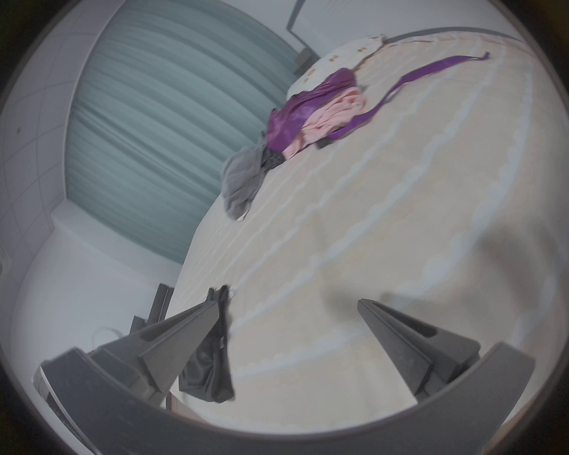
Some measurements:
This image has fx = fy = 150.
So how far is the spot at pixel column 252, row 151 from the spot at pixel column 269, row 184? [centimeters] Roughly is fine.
approx. 14 centimeters
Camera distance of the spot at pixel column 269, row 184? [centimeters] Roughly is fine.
approx. 41 centimeters
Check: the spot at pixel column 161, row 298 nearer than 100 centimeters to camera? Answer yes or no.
no
